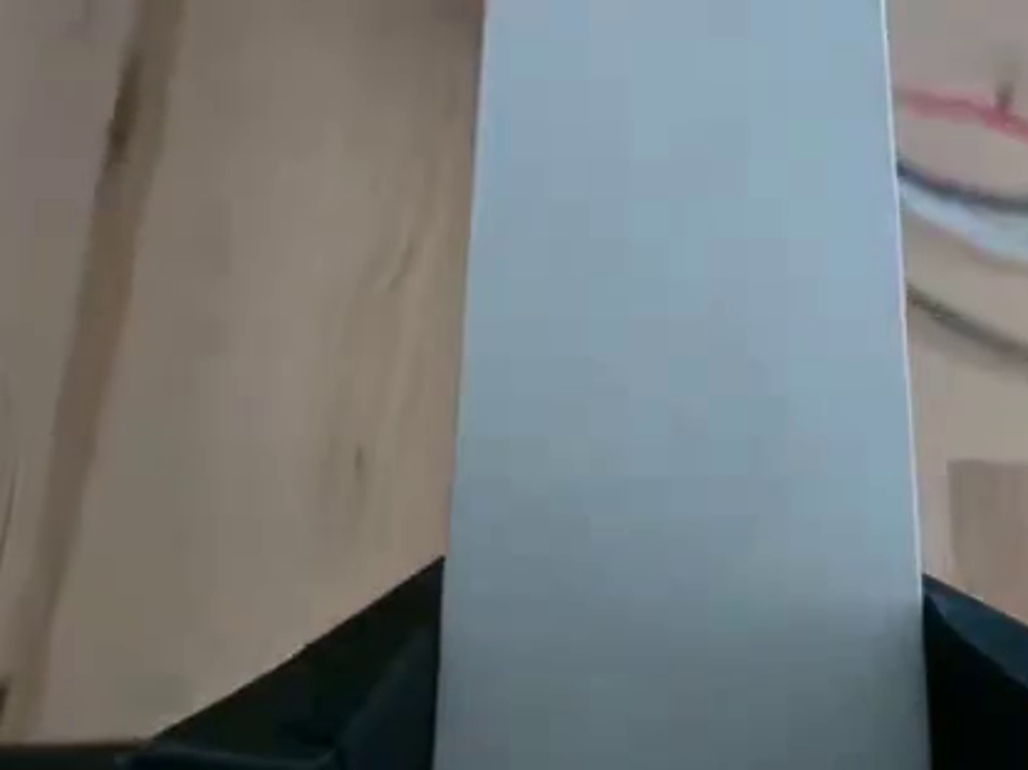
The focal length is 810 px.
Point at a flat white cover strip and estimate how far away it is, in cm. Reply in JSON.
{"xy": [679, 372], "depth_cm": 8.6}
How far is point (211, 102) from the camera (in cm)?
16.7
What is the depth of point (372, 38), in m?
0.175
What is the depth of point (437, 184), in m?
0.169
